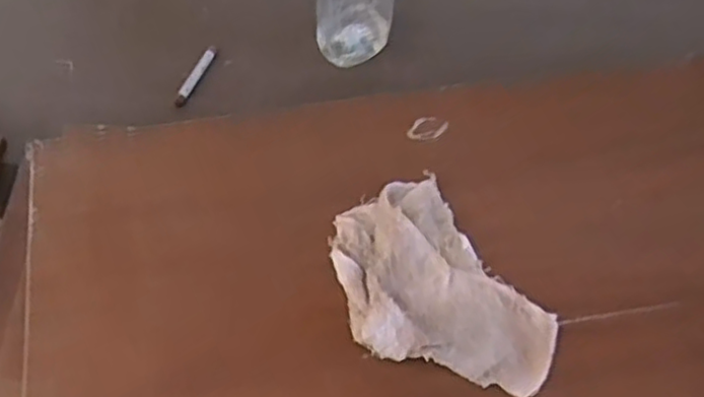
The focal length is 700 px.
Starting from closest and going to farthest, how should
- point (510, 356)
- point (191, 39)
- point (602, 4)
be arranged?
point (510, 356), point (191, 39), point (602, 4)

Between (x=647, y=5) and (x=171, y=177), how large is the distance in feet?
2.41

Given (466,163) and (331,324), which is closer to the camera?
(331,324)

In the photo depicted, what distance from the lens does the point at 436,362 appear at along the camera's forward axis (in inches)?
25.95

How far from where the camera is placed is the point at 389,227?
2.330 feet

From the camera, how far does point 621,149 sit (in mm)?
792

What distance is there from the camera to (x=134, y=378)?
2.202 feet

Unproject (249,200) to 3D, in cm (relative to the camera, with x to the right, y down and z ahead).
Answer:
(-10.7, 0.2, 72.2)

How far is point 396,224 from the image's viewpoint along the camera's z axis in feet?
2.33

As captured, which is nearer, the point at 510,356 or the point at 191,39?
the point at 510,356

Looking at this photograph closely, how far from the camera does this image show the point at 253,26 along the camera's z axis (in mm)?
934

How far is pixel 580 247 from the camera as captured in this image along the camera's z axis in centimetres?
77.5

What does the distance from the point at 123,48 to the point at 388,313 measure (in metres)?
0.53

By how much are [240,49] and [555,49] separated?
502 mm

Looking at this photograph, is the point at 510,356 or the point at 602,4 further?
the point at 602,4

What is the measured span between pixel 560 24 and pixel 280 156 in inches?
22.74

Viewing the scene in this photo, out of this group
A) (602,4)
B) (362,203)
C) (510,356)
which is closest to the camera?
(510,356)

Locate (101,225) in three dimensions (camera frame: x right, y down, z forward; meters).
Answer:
(-0.262, 0.029, 0.723)

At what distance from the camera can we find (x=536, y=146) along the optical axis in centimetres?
79.7

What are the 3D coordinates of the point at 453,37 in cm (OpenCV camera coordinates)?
(15.9, -25.2, 109.7)

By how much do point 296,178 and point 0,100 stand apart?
0.42 m

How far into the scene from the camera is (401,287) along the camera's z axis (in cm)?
69.8

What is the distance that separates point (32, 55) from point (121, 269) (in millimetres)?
376
